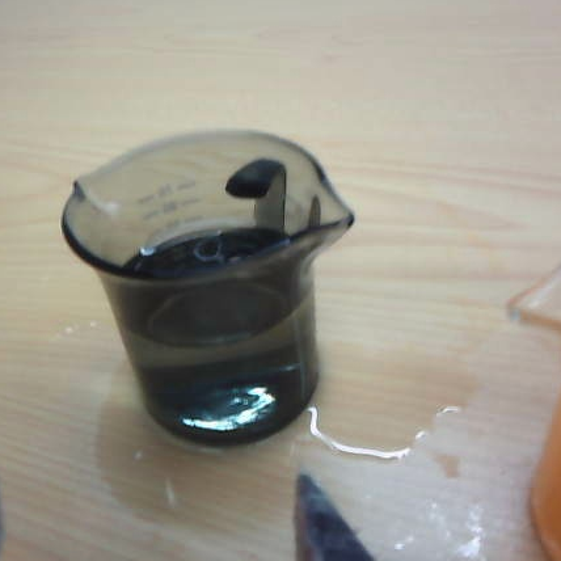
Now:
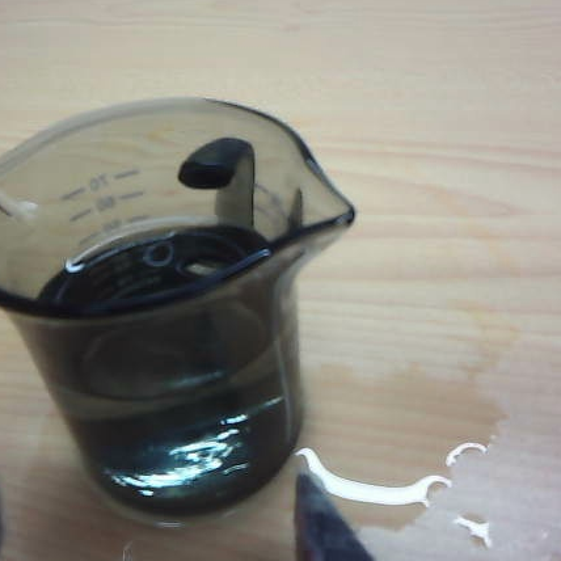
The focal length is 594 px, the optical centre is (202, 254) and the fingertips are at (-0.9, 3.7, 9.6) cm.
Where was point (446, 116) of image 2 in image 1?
[459, 141]
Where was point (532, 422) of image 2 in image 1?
[502, 391]
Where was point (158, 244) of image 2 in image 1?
[207, 240]
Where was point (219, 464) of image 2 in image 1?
[248, 409]
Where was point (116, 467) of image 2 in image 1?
[168, 404]
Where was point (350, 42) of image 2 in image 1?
[380, 72]
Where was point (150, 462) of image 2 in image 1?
[195, 402]
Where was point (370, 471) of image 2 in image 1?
[365, 423]
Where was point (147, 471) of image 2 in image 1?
[193, 409]
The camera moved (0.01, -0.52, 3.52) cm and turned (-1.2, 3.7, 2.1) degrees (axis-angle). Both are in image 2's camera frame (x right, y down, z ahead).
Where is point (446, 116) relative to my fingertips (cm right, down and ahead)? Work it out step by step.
Same point in image 1: (459, 141)
Lens distortion: small
Corrected for the turn = (459, 141) rotated by (1.2, -3.7, -2.1) degrees = (411, 123)
Shift in x = 411 - 446 = -35 px
Pixels from centre = 411 - 202 = 209 px
Depth = (focal length * move right - pixels from centre * move ahead) / shift = (594 * 0.01 - 209 * 3.52) / (-35) = (5.94 - 735.68) / (-35) = -729.74 / (-35) = 20.8 cm
Right of the camera = (x - centre x) * depth / focal length = (446 - 202) * 20.8 / 594 = 8.5 cm
Down from the camera = (y - centre y) * depth / focal length = (116 - 254) * 20.8 / 594 = -4.8 cm
From the fingertips = (right, down, depth) - fingertips = (8.5, -4.8, 20.8) - (-0.9, 3.7, 9.6) = (9.4, -8.5, 11.2) cm
If I closed now, would that point be between the fingertips? no
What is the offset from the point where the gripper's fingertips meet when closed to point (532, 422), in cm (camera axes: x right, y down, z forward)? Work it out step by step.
Same point in image 1: (502, 391)
Lens distortion: small
Corrected for the turn = (502, 391) rotated by (1.2, -3.7, -2.1) degrees = (459, 364)
Shift in x = 459 - 532 = -73 px
Pixels from centre = 459 - 202 = 257 px
Depth = (focal length * move right - pixels from centre * move ahead) / shift = (594 * 0.01 - 257 * 3.52) / (-73) = (5.94 - 904.64) / (-73) = -898.7 / (-73) = 12.3 cm
Right of the camera = (x - centre x) * depth / focal length = (532 - 202) * 12.3 / 594 = 6.8 cm
Down from the camera = (y - centre y) * depth / focal length = (422 - 254) * 12.3 / 594 = 3.5 cm
From the fingertips = (right, down, depth) - fingertips = (6.8, 3.5, 12.3) - (-0.9, 3.7, 9.6) = (7.7, -0.2, 2.7) cm
If I closed now, would that point be between the fingertips? no
